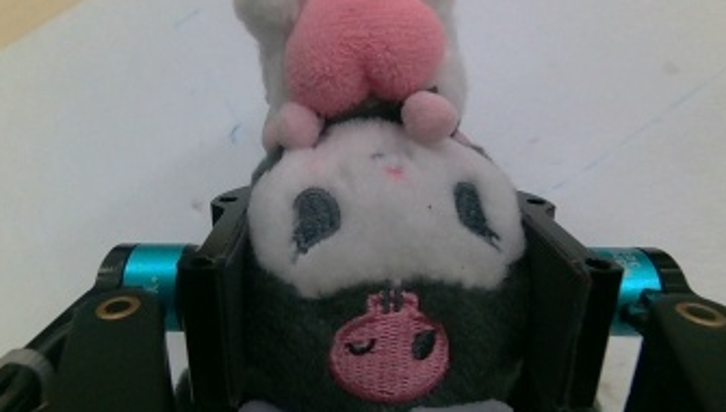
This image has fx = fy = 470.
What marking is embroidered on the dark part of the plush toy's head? A pink skull
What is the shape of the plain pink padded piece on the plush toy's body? Heart-shaped
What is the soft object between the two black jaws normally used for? It is normally used for play, comfort or decoration.
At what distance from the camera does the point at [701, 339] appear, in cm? 6.4 cm
